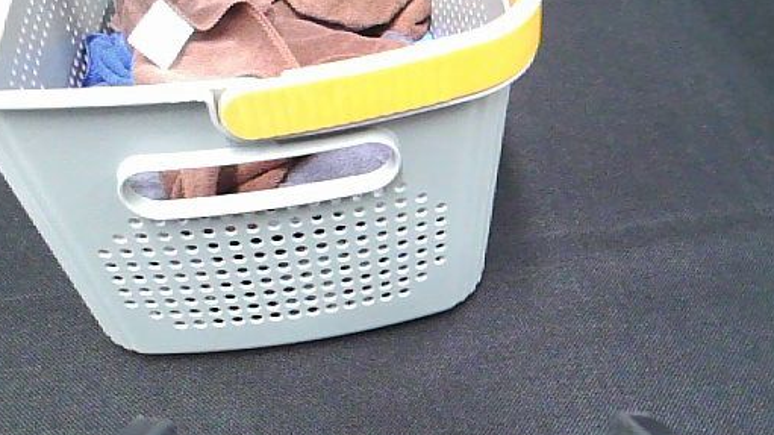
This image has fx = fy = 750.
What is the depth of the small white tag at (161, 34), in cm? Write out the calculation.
Real size ≈ 3.2 cm
Endpoints: (145, 55), (178, 14)
Apparent size = √((178 − 145)² + (55 − 14)²) = 53 px
Distance from the camera = focal length × real size ÷ apparent size = 750 × 3.2 ÷ 53 = 45.3 cm
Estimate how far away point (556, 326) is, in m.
0.441
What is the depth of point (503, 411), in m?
0.406
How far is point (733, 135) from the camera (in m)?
0.543
